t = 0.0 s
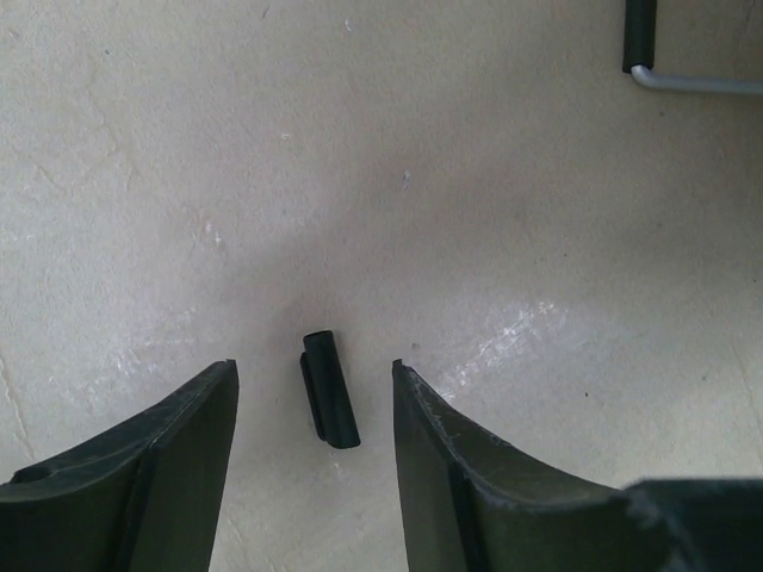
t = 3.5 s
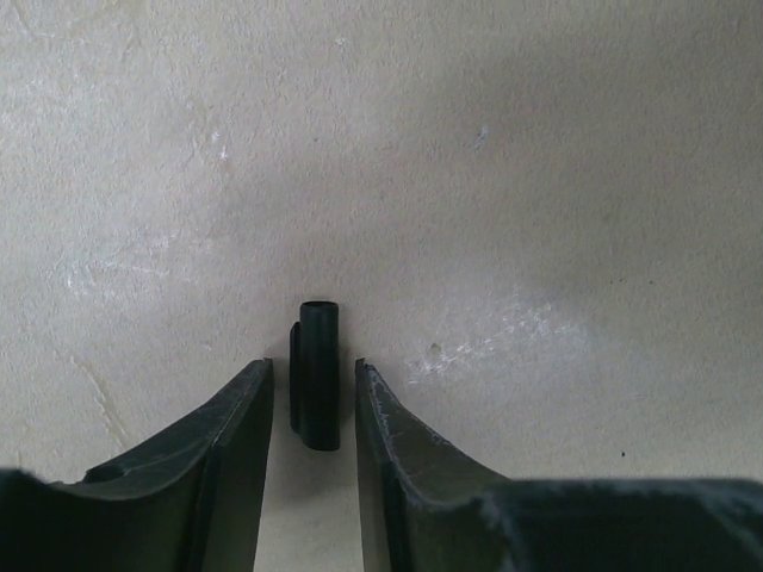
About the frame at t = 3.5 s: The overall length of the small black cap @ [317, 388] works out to 4 centimetres.
